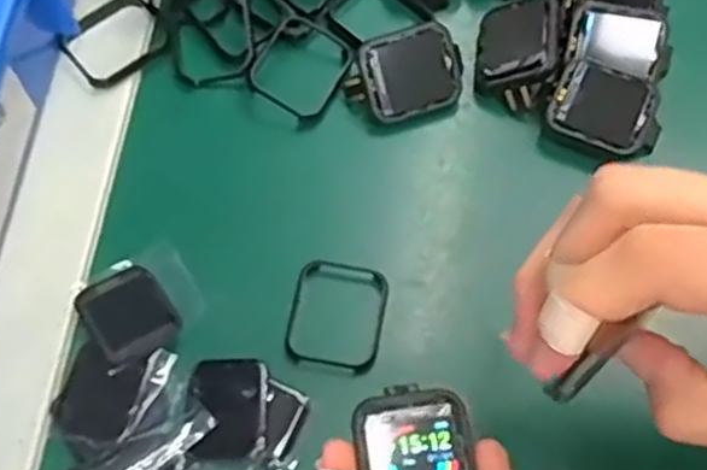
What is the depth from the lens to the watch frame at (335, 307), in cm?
34.0
